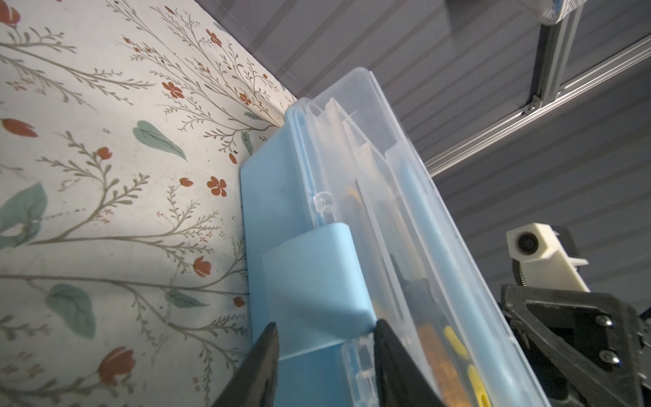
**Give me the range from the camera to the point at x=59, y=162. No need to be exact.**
11 centimetres.

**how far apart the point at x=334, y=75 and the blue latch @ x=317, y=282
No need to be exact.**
42 centimetres.

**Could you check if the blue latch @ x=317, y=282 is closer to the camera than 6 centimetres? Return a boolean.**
False

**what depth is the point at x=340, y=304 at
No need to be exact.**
10 centimetres.

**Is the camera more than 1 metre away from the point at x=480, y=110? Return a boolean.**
False

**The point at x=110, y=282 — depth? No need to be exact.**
10 centimetres.

